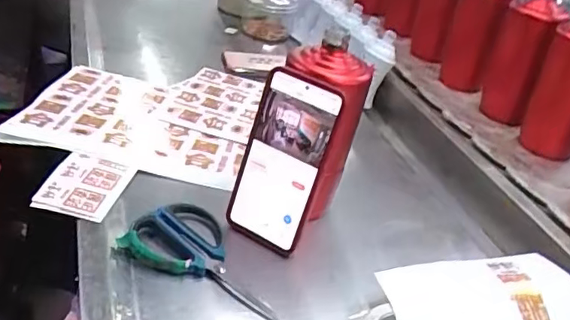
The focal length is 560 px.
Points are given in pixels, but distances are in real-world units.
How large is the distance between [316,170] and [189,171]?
187 millimetres

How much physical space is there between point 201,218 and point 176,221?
28mm

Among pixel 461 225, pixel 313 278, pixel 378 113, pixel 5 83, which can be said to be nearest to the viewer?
pixel 313 278

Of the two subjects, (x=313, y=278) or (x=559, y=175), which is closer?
(x=313, y=278)

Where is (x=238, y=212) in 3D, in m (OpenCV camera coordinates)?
(-0.047, 0.052, 0.559)

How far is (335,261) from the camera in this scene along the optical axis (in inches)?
21.04

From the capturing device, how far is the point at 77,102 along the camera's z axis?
0.72m

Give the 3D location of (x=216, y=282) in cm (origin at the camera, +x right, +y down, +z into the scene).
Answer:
(-6.0, 10.9, 49.3)

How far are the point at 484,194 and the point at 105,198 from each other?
516 mm

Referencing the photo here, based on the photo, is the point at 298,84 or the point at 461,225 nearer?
the point at 298,84

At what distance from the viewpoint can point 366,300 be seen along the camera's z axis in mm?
499

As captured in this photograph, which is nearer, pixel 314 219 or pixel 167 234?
pixel 167 234

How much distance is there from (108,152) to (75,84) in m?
0.17

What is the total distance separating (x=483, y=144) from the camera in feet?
2.54

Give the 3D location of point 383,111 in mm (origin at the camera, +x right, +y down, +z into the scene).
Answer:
(160, -78, 901)

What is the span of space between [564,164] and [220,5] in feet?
2.70

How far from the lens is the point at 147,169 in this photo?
24.71 inches

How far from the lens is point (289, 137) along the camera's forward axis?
525 millimetres

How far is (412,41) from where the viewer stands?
113.6cm

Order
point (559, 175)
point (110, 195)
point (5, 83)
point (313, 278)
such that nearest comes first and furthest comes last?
1. point (313, 278)
2. point (110, 195)
3. point (559, 175)
4. point (5, 83)

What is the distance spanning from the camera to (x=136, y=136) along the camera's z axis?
673 mm

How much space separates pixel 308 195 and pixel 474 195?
14.33 inches

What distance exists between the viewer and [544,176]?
2.420ft
